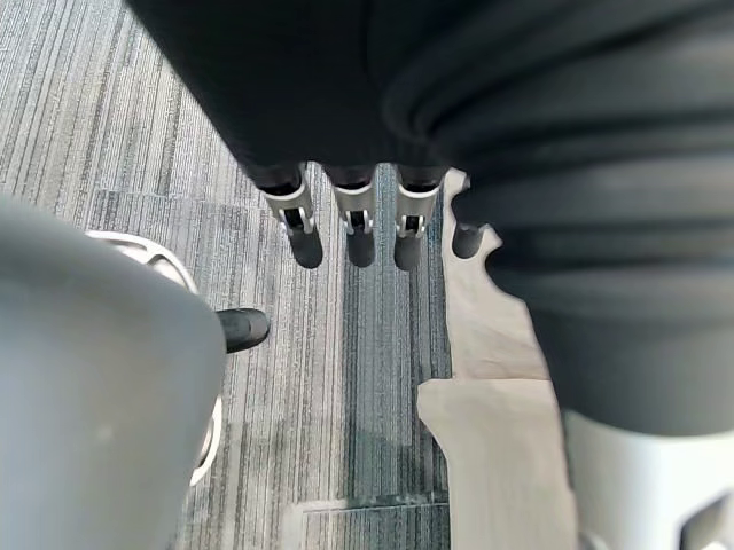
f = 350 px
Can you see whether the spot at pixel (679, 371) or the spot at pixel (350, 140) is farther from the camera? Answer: the spot at pixel (350, 140)
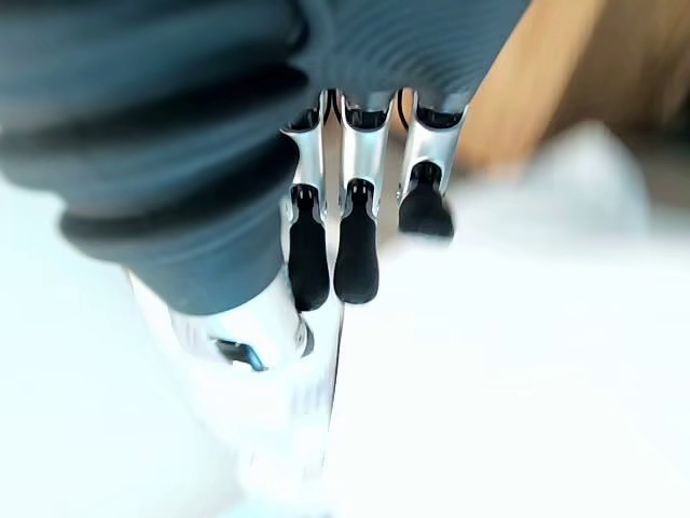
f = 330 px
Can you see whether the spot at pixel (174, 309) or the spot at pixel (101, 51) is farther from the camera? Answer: the spot at pixel (174, 309)
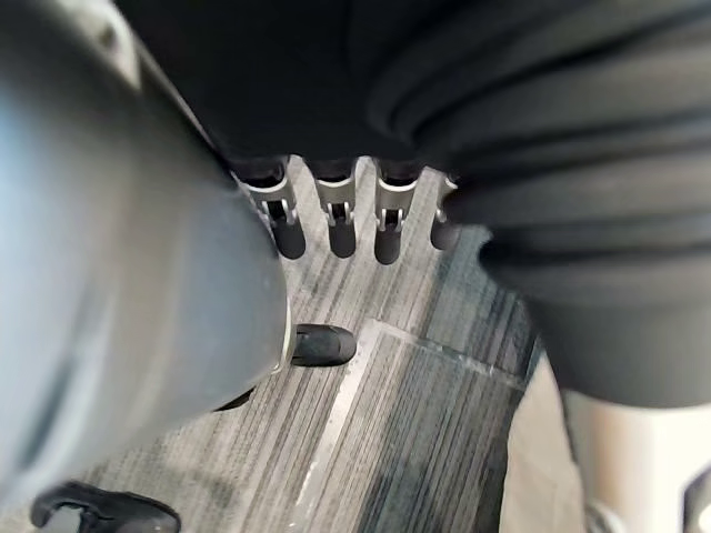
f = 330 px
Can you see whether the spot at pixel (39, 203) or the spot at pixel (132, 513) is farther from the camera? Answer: the spot at pixel (132, 513)
